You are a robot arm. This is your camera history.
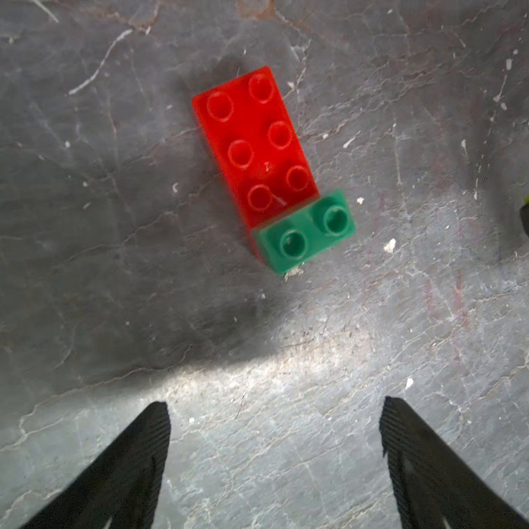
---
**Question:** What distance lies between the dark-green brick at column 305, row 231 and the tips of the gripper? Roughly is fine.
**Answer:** 0.06 metres

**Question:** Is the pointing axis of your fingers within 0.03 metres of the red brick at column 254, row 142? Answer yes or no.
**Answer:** no

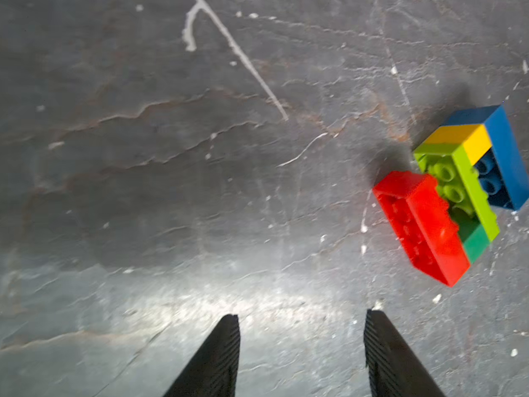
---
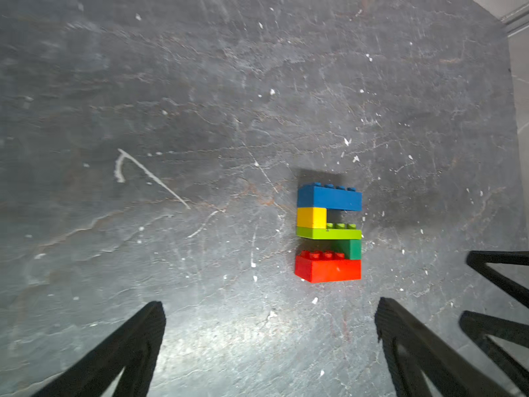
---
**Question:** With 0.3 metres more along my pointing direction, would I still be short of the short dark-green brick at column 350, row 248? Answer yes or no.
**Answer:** no

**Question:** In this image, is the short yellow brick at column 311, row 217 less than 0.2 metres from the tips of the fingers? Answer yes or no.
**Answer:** yes

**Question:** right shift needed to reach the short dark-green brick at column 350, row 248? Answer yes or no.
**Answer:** yes

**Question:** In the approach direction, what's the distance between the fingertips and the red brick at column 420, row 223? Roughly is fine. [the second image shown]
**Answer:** 0.06 metres

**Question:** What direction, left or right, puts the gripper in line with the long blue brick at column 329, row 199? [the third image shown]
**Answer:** right

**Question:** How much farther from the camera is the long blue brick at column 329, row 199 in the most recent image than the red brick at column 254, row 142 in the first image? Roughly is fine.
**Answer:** 0.11 metres

